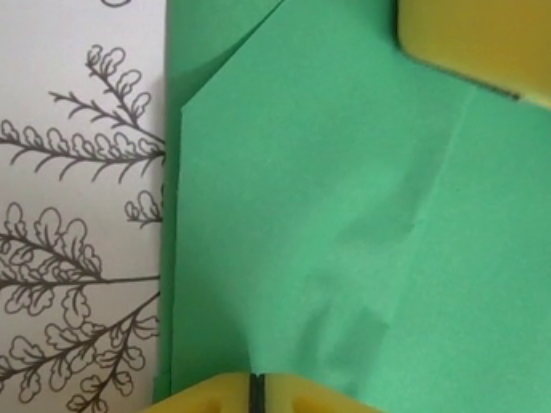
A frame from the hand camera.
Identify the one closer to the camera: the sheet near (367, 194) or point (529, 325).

the sheet near (367, 194)

